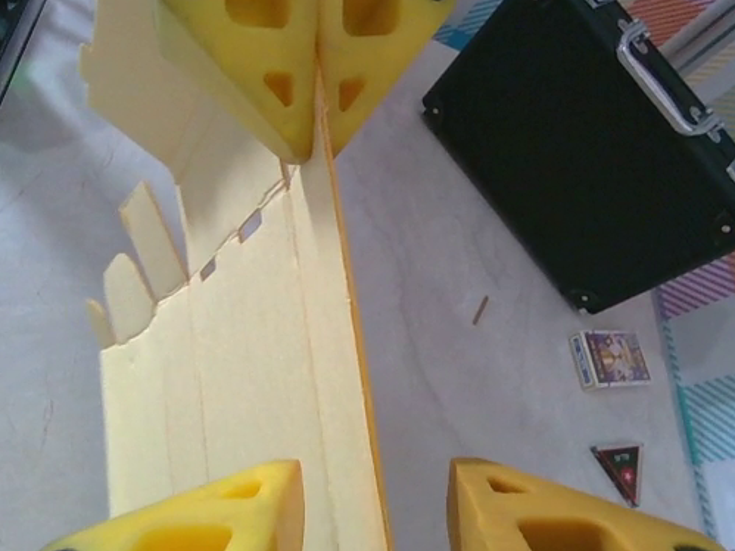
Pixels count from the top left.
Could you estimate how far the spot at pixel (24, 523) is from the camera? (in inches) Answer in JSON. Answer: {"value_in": 13.4}
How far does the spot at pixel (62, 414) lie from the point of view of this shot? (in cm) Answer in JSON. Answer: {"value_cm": 37.3}
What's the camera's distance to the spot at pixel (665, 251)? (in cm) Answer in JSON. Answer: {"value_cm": 51.8}
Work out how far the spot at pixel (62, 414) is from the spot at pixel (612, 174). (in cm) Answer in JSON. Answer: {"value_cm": 47.6}
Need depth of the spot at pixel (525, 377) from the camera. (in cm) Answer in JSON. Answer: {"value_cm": 56.4}
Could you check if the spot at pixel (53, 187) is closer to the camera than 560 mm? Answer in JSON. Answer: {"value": true}
